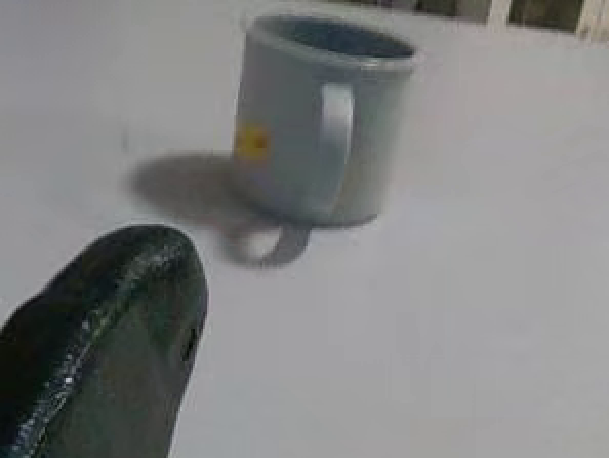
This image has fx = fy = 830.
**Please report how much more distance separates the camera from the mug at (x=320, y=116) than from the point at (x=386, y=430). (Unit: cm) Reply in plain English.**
About 8.3 centimetres further away.

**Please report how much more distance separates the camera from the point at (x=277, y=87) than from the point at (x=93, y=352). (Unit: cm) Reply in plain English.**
About 27.6 centimetres further away.

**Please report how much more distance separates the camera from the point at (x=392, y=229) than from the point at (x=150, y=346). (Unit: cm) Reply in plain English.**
About 30.1 centimetres further away.

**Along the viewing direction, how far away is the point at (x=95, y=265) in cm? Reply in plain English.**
Depth: 8.5 centimetres.

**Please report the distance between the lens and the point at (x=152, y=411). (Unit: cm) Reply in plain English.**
That's 8.8 centimetres.

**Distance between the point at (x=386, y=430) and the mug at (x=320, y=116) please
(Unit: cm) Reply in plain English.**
I'd say 13.8 centimetres.

